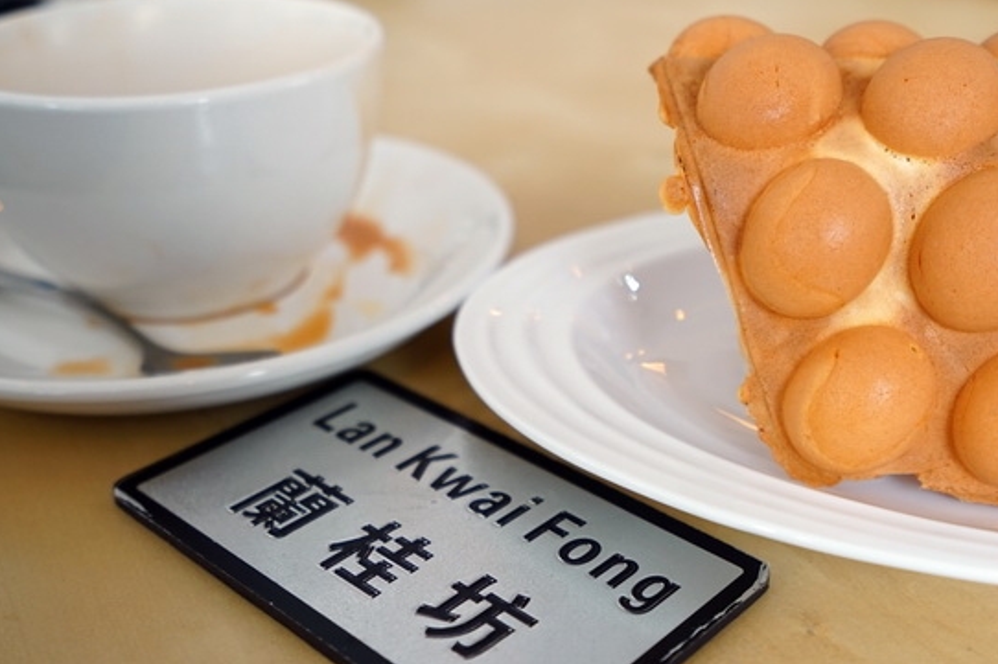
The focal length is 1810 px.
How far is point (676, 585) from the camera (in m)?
0.34
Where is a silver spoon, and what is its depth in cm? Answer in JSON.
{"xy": [54, 291], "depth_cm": 42.9}
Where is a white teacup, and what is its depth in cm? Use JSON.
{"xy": [168, 137], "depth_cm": 38.9}
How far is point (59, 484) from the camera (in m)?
0.37
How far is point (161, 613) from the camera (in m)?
0.33
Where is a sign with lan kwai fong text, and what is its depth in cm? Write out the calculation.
Location: (448, 561)
Edge pixels: (127, 479), (702, 639)
Apparent size = √((702 - 127)² + (639 - 479)²) = 597 px
True size ≈ 11.2 cm
Depth = focal length × true size / apparent size = 1810 × 11.2 / 597 = 34.0 cm
